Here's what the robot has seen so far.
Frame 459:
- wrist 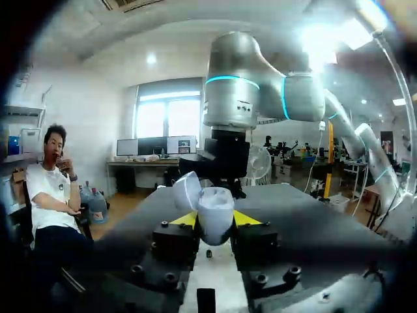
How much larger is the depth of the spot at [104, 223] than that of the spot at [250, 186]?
1.8 feet

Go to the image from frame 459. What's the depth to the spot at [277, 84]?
0.6 feet

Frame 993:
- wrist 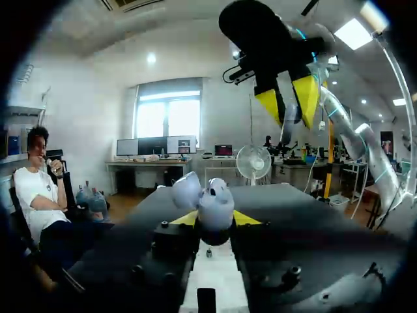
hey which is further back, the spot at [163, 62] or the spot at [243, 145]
the spot at [243, 145]

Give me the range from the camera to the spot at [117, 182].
8.0 feet

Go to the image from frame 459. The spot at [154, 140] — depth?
7.9 feet

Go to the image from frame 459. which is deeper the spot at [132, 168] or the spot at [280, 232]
the spot at [132, 168]

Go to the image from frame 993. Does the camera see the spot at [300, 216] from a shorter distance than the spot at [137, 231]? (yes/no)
no

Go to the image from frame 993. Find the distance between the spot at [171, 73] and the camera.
7.8 feet

